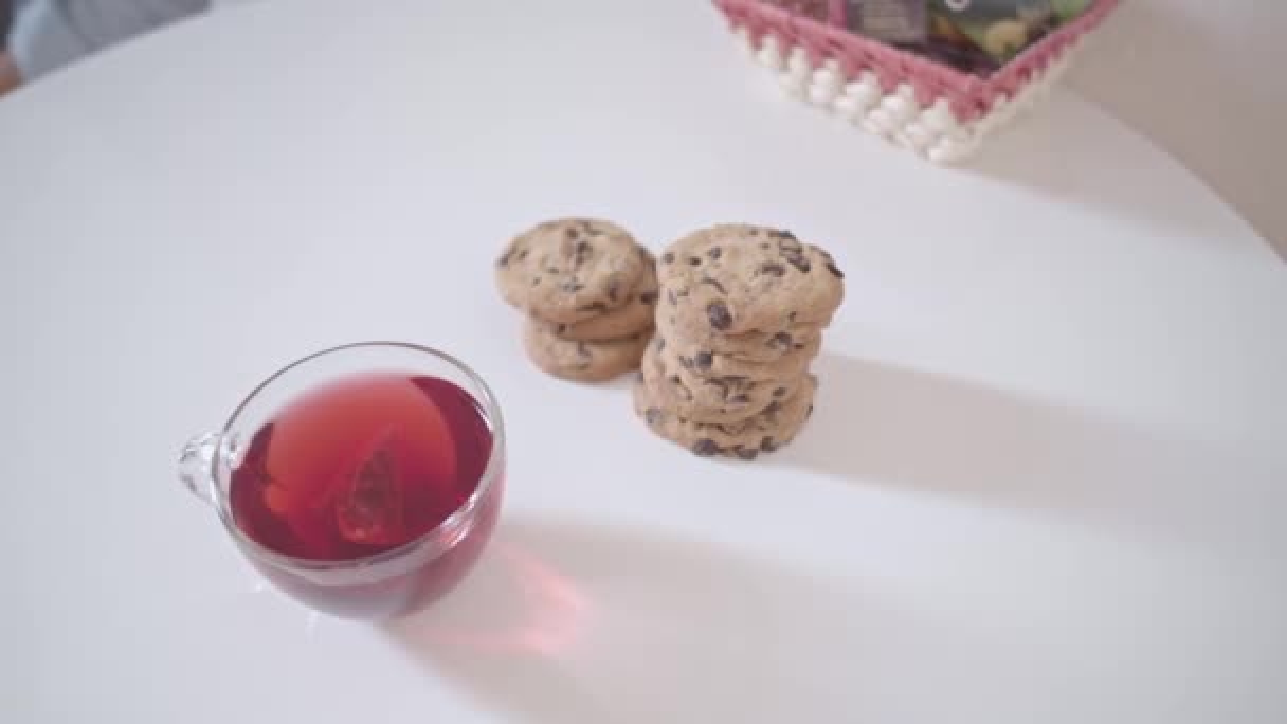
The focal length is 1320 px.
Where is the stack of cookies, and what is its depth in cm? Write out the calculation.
Pixel: (737, 339)
Edge pixels: (697, 454), (775, 229)
Size in pixels = √((775 − 697)² + (454 − 229)²) = 238 px
Real size ≈ 8.6 cm
Depth = focal length × real size ÷ size in pixels = 1320 × 8.6 ÷ 238 = 47.7 cm
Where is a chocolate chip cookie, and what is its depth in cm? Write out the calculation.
Pixel: (746, 282)
Edge pixels: (661, 282), (843, 282)
Size in pixels = 843 − 661 = 182 px
Real size ≈ 6.5 cm
Depth = focal length × real size ÷ size in pixels = 1320 × 6.5 ÷ 182 = 47.1 cm
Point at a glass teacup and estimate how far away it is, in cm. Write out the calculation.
Pixel: (363, 487)
Edge pixels: (197, 496), (502, 458)
Size in pixels = √((502 − 197)² + (496 − 458)²) = 307 px
Real size ≈ 10.4 cm
Depth = focal length × real size ÷ size in pixels = 1320 × 10.4 ÷ 307 = 44.7 cm
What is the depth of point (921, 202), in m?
0.613
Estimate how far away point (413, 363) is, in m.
0.485
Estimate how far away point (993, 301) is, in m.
0.565
